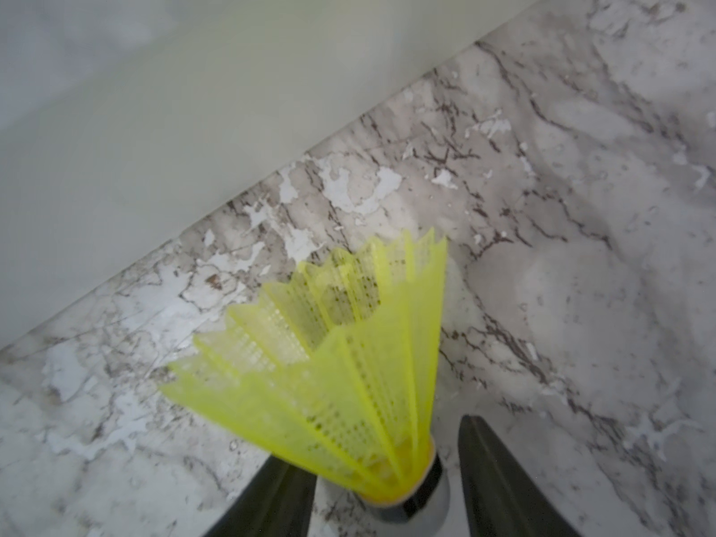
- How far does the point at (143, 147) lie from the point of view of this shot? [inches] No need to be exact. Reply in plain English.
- Looking through the camera, the point at (143, 147) is about 4 inches away.
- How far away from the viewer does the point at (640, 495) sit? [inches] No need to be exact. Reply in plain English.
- The point at (640, 495) sits 4 inches from the camera.
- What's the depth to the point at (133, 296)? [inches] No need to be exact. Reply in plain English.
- The point at (133, 296) is at a depth of 4 inches.
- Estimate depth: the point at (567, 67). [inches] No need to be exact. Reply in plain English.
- Measured from the camera, the point at (567, 67) is 4 inches away.
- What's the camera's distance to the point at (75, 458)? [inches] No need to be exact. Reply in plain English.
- In camera coordinates, the point at (75, 458) has a depth of 4 inches.
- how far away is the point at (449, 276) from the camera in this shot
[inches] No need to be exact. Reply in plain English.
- The estimated depth of the point at (449, 276) from the camera is 4 inches.
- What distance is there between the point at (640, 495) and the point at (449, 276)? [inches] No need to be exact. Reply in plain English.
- Between the point at (640, 495) and the point at (449, 276), the distance is 4 inches.
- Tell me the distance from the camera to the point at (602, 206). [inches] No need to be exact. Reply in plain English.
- The camera depth at the point at (602, 206) is 4 inches.
